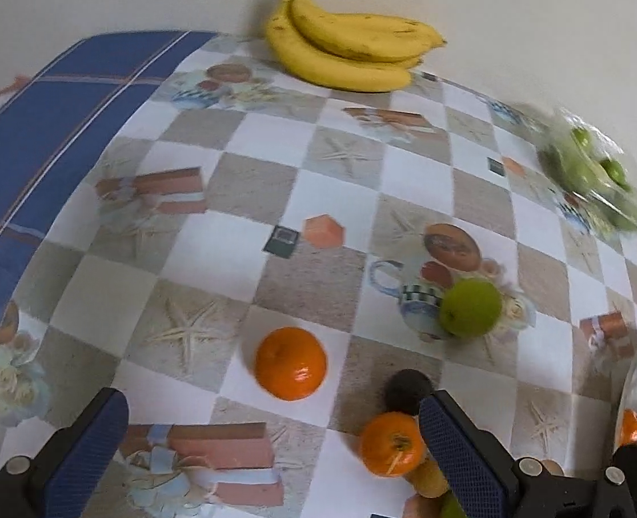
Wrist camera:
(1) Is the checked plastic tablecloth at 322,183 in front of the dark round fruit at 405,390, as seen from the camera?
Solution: No
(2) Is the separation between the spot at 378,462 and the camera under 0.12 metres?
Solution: No
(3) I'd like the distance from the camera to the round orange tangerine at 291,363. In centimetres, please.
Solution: Approx. 16.9 centimetres
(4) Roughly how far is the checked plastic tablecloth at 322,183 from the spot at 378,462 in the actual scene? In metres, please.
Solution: Approx. 0.202 metres
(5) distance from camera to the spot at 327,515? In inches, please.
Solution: Approx. 6.2 inches
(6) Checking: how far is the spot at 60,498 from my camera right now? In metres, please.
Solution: Approx. 0.049 metres
